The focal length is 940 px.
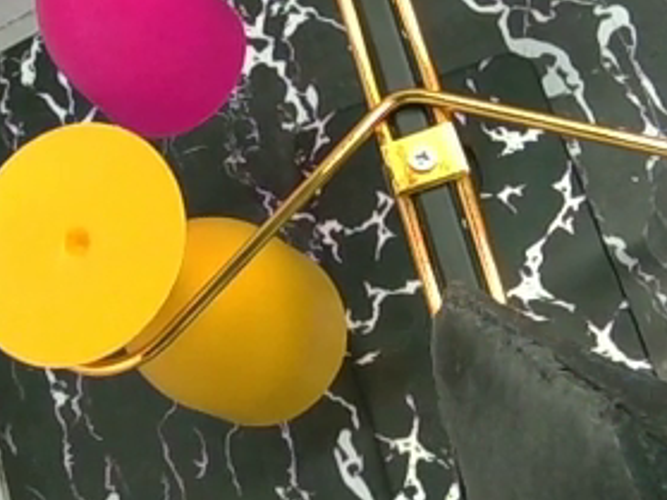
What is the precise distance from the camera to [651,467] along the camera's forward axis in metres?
0.090

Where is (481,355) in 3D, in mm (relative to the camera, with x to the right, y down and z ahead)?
(19, 14, 133)

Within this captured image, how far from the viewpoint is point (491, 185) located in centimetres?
52.7

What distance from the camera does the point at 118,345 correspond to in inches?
10.18

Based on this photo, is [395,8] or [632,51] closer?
[395,8]

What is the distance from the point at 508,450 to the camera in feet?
0.407

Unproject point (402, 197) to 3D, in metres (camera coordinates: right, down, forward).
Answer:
(0.018, -0.014, 0.261)

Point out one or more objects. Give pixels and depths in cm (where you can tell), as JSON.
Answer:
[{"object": "pink glass", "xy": [132, 25]}, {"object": "rack", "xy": [371, 84], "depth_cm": 26.9}, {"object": "yellow glass", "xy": [240, 324]}]

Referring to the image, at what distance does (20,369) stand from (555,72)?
368 mm

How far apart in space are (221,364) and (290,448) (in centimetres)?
20.3

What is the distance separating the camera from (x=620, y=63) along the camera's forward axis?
0.547 metres

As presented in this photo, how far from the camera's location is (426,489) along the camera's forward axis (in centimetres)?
49.6

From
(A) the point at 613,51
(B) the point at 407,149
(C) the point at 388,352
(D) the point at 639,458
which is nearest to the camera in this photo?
(D) the point at 639,458

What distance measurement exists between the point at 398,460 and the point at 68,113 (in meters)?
0.311

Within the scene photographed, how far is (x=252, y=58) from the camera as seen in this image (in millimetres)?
597

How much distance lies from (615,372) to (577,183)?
42.1cm

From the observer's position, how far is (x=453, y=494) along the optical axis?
493 mm

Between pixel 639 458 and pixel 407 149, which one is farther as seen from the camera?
pixel 407 149
